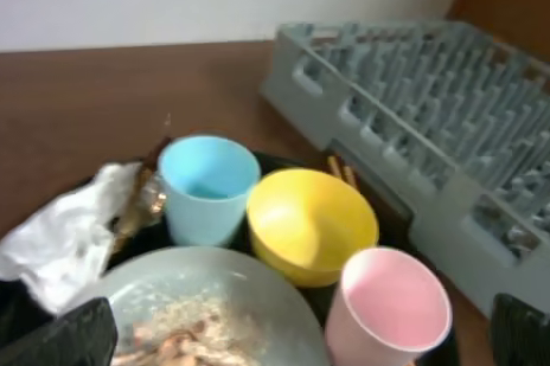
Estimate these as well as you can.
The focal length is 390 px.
1. Which way should the wrist shift in the image, right or left, to go from hovering above the blue cup at <210, 169> to hovering above the pink cup at <389, 320>?
Right.
2. Is it accurate to tell a viewer of this photo that the blue cup at <210, 169> sits on the left side of the pink cup at <389, 320>?
Yes.
